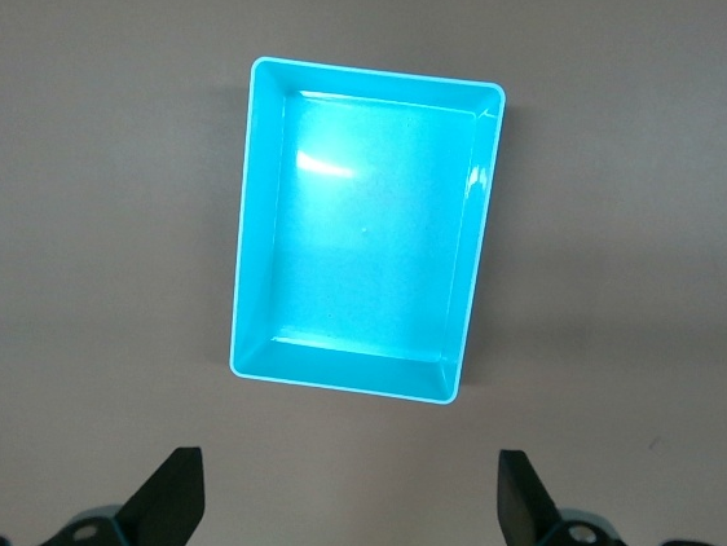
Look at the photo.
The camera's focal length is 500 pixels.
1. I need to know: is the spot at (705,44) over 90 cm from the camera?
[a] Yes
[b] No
b
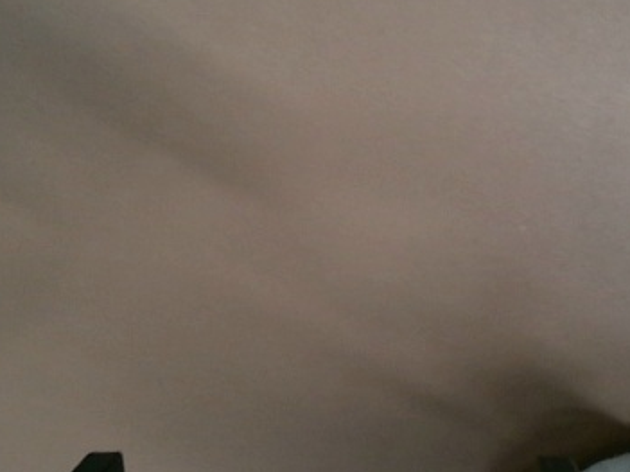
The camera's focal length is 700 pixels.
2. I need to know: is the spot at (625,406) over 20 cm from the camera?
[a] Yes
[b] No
a
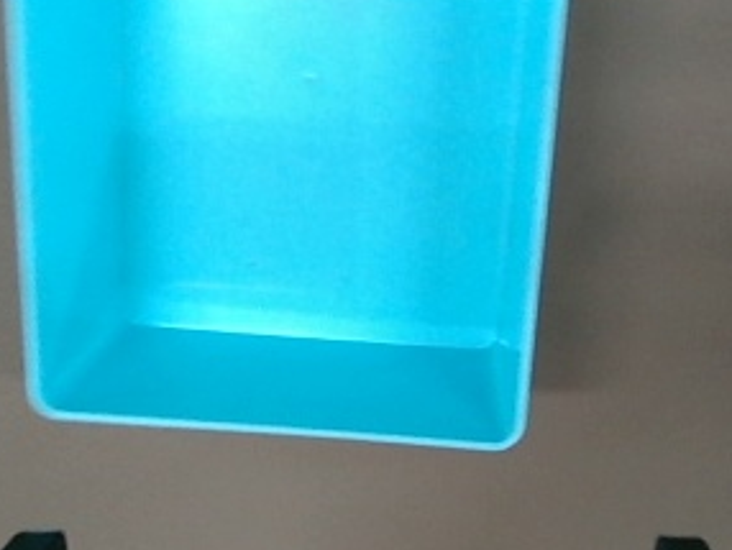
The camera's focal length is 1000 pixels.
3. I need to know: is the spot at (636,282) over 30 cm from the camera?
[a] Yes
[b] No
a
